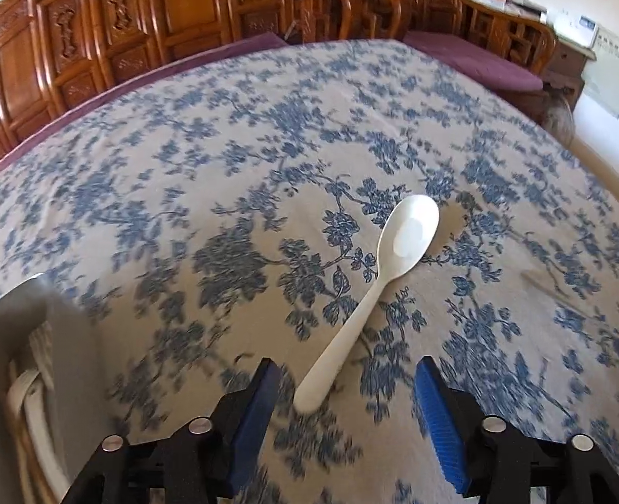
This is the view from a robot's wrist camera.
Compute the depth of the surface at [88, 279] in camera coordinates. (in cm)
Measured from the camera, the surface at [88, 279] is 20 centimetres away.

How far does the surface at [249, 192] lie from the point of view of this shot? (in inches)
Relative to the camera, the surface at [249, 192] sits at a depth of 10 inches.

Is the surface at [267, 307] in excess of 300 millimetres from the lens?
no

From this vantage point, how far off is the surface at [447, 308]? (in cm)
The z-distance from the camera to the surface at [447, 308] is 18 centimetres.

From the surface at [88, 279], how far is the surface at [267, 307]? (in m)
In the real scene, the surface at [88, 279] and the surface at [267, 307] are separated by 0.15 metres, point to point.

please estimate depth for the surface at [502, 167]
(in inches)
The surface at [502, 167] has a depth from the camera of 10 inches.

